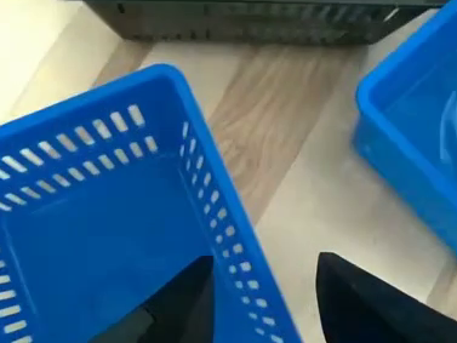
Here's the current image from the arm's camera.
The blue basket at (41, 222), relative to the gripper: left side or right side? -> left
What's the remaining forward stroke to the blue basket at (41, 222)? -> 2.7 in
